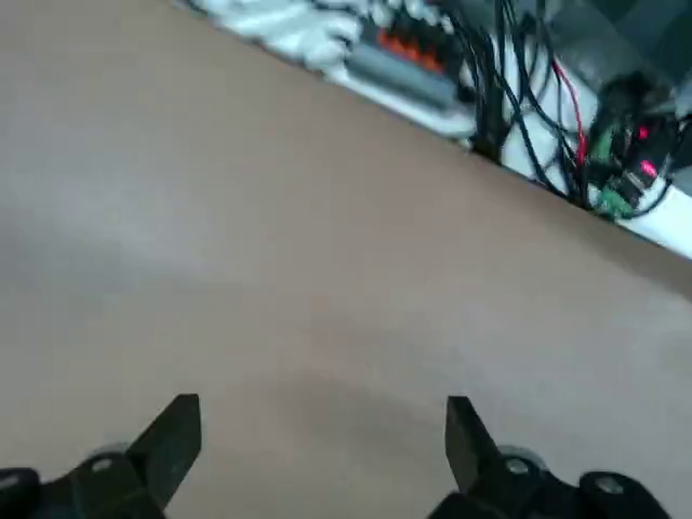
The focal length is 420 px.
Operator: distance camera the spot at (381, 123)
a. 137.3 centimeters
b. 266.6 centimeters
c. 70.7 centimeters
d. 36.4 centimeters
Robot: d. 36.4 centimeters
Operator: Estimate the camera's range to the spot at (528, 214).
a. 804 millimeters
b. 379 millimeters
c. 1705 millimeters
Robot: b. 379 millimeters
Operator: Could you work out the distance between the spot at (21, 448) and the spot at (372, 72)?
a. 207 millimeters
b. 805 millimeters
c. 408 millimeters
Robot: c. 408 millimeters
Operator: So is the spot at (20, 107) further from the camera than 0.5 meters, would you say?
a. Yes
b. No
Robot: b. No
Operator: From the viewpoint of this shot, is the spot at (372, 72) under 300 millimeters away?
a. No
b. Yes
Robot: a. No
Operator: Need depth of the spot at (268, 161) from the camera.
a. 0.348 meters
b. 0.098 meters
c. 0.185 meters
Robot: a. 0.348 meters
